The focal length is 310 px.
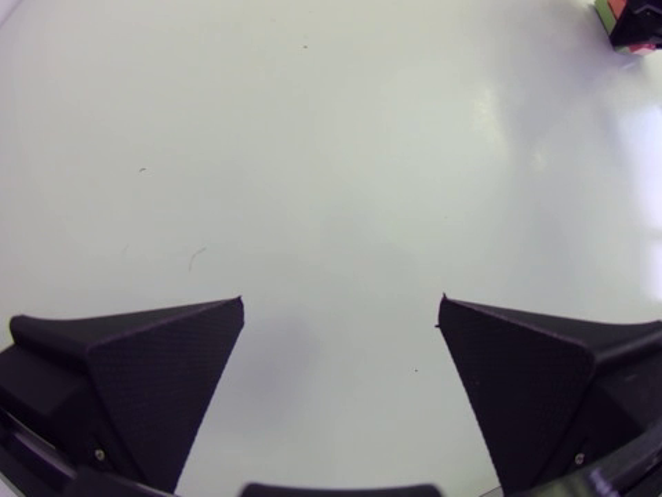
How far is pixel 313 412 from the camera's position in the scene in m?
0.204

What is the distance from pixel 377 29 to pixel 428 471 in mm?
346

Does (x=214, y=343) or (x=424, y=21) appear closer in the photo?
(x=214, y=343)

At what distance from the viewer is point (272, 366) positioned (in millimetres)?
202

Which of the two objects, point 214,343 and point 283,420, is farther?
point 283,420

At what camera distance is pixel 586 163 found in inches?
7.09

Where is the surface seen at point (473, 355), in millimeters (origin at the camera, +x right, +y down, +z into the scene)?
(43, 33, 85)

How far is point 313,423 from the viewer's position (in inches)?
8.08

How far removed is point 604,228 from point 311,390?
10.34 inches

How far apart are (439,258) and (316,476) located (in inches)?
7.94

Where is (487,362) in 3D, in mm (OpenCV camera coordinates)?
(44, 33, 77)

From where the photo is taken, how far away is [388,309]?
0.641 feet

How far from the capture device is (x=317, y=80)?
0.185 metres

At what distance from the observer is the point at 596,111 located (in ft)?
0.574

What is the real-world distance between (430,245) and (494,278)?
2.06 inches

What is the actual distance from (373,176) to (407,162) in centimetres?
2.4

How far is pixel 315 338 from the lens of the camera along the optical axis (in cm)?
19.9

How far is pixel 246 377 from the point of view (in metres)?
0.204

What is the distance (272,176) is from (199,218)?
0.058 m

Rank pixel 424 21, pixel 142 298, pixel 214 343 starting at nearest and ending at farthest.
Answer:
pixel 214 343 < pixel 424 21 < pixel 142 298

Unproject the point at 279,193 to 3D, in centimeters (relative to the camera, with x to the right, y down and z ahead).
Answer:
(-3.2, -3.4, 19.2)

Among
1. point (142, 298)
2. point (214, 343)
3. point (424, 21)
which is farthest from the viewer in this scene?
point (142, 298)
